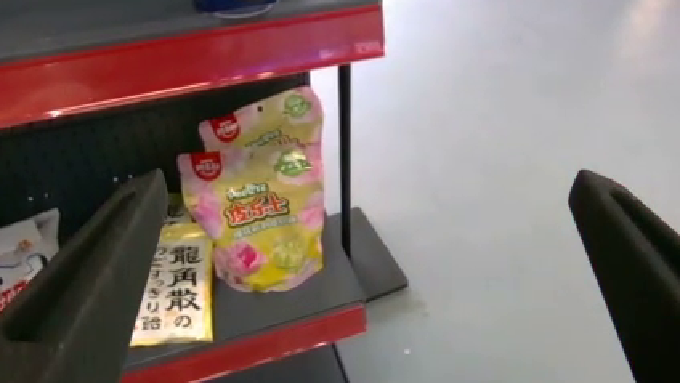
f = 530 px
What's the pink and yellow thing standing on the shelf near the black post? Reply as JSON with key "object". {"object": "snack bag"}
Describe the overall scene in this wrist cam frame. The camera looks at the end of a dark store-style shelf with red edging, holding several bagged products. A pale, smooth floor fills the right side of the view. Dark gripper fingers intrude from the left and right edges.
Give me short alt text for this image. Robot gripper view of packaged sweets on a black and red display shelf beside a pale floor.
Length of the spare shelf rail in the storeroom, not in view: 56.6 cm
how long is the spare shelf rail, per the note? The spare shelf rail is 56.6 cm long.
Find the depth of the spot at (432,302). Roughly is fine. Its depth is about 1.31 metres.
